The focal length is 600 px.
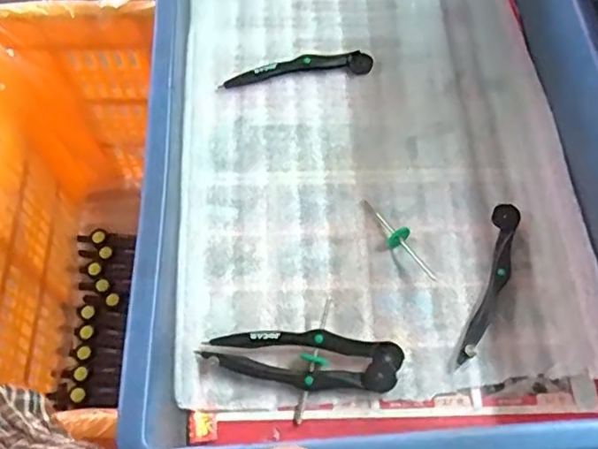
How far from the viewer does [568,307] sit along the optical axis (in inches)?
14.65

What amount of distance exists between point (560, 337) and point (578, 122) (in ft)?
0.487

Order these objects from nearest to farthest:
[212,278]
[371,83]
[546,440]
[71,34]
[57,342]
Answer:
[546,440] → [212,278] → [371,83] → [71,34] → [57,342]

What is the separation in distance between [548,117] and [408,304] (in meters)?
0.183

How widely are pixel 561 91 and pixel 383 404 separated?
10.10 inches

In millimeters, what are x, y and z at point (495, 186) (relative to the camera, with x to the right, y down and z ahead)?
(135, -26, 412)

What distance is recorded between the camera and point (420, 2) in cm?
49.8

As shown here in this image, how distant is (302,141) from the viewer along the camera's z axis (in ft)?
1.404

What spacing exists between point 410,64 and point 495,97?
70mm

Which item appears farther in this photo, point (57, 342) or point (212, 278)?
point (57, 342)

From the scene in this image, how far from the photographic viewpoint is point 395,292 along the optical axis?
38.0 cm

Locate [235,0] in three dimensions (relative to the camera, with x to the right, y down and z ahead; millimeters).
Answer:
(-52, -184, 493)

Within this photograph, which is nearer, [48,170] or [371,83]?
[371,83]

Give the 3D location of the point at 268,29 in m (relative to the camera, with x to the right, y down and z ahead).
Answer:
(-0.025, -0.157, 0.482)

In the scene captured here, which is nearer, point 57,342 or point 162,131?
point 162,131

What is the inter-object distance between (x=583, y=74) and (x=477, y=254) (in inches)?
5.49

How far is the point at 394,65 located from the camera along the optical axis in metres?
0.464

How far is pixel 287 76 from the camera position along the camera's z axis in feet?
1.491

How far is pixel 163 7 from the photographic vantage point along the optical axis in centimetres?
39.0

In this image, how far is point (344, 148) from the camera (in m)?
0.426

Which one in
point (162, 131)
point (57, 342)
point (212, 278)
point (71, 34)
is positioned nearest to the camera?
point (162, 131)

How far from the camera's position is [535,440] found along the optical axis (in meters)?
0.270

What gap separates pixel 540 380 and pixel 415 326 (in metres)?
0.078
